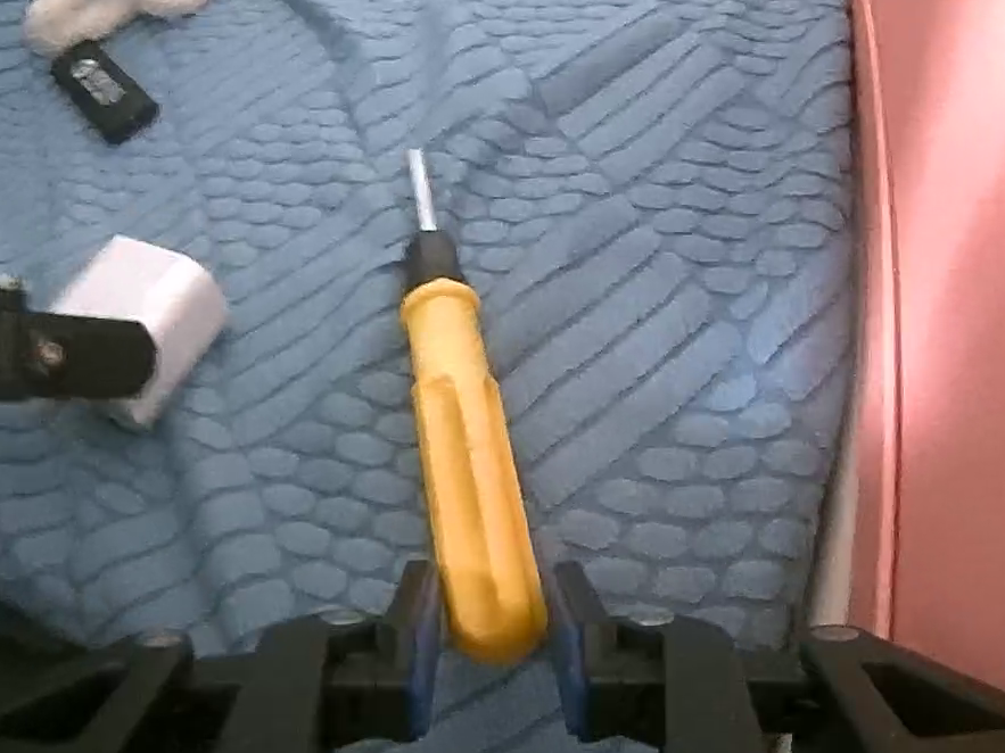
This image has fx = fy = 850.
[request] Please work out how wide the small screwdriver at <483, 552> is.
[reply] 19mm
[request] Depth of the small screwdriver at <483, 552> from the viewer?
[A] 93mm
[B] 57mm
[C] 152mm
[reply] C
